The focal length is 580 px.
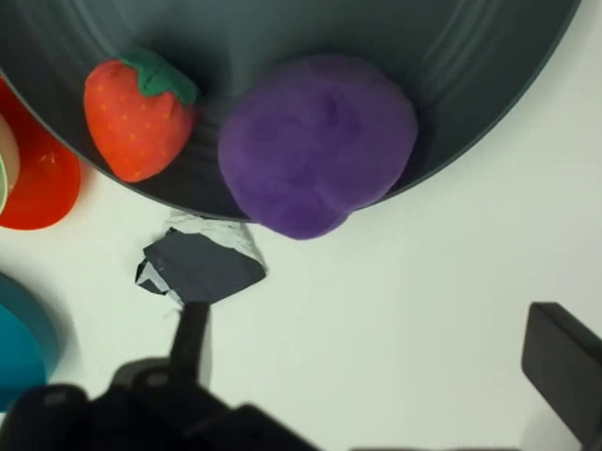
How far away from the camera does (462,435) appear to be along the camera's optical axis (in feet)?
1.246

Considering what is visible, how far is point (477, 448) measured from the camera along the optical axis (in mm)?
383

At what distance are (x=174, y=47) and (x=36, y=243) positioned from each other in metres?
0.157

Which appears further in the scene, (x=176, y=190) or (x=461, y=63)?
(x=176, y=190)

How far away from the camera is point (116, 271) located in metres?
0.346

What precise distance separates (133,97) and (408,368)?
0.750 ft

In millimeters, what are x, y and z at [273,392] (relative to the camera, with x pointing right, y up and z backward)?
(-19, -111, -381)

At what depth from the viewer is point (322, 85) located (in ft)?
0.742

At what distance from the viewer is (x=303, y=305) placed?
0.343 metres

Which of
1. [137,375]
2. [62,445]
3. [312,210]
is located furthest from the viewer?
[312,210]

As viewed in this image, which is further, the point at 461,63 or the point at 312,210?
the point at 461,63

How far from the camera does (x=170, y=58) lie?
275 millimetres

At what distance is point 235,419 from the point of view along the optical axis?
0.094 metres

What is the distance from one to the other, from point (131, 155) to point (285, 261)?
0.376 feet

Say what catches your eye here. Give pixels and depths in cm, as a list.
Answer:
- purple toy [315, 139]: 22.4 cm

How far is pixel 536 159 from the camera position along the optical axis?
0.287 metres

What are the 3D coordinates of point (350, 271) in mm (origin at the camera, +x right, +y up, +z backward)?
(27, -26, -328)

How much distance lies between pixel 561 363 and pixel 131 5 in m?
0.228
